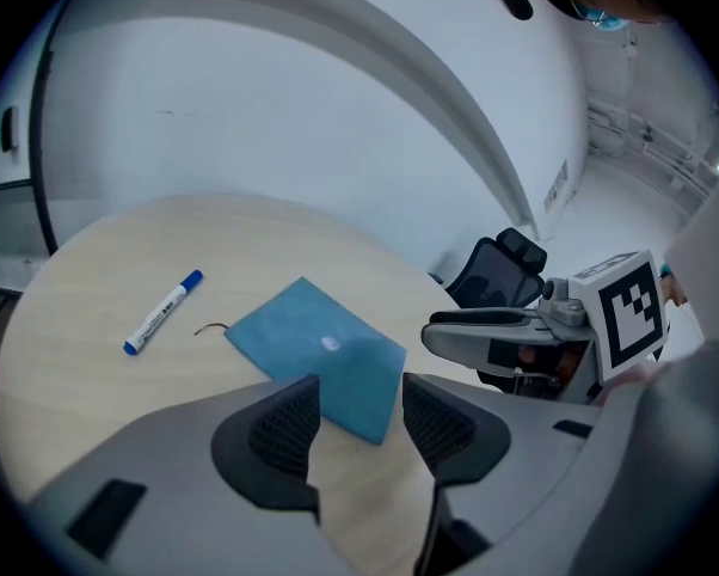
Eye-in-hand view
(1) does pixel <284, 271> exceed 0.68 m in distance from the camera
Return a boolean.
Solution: False
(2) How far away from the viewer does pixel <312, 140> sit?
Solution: 0.552 m
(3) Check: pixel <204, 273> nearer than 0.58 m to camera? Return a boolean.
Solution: True
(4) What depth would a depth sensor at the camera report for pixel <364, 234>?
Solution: 0.695 m
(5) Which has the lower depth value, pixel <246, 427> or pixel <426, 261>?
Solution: Pixel <246, 427>
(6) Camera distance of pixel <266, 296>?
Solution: 0.264 m
